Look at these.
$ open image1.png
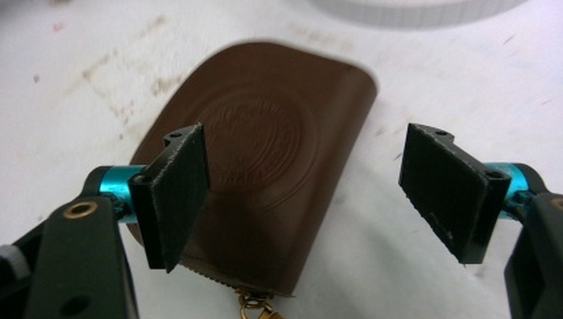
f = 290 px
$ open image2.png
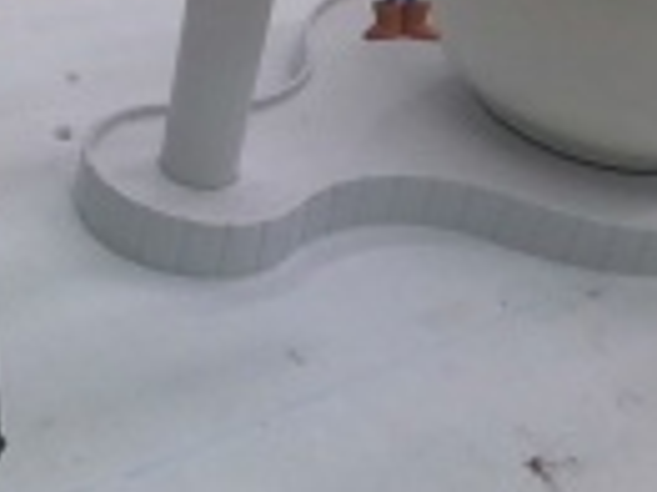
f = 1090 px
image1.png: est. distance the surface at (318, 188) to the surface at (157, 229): 2.3 inches
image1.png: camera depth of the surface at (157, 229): 2.8 inches
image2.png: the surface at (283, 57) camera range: 13.8 inches
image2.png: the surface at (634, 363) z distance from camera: 11.0 inches
